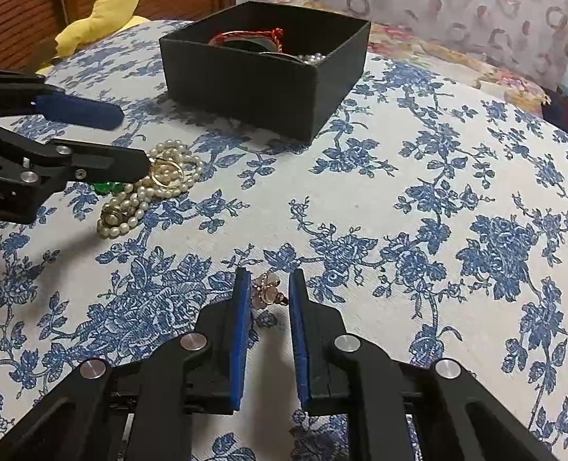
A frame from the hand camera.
From the lens, the small pink-gold earring located at (269, 289) is about 13 cm away.
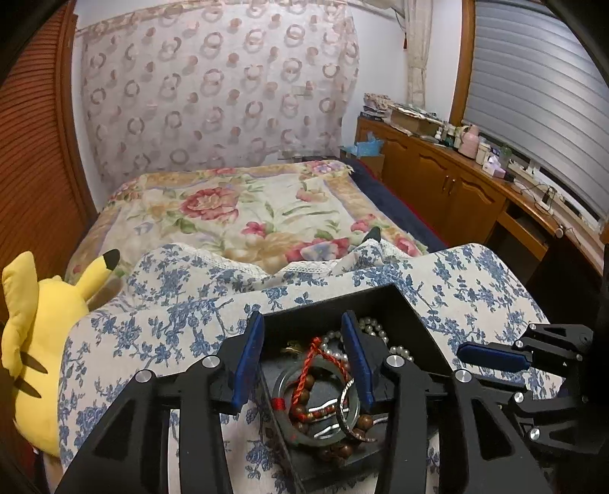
From the lens, the black open jewelry box located at (324, 308) is about 18 cm away.
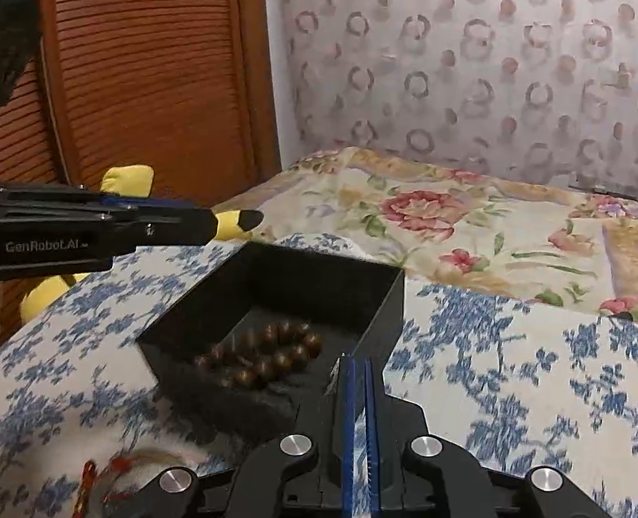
From the lens, the tray located at (299, 279) is about 29 cm away.
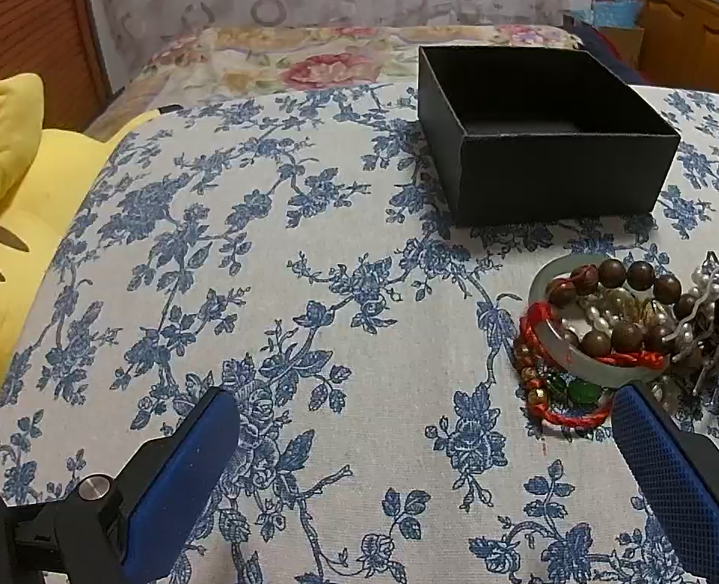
From the lens, the spot at (175, 24) is about 177 cm away.
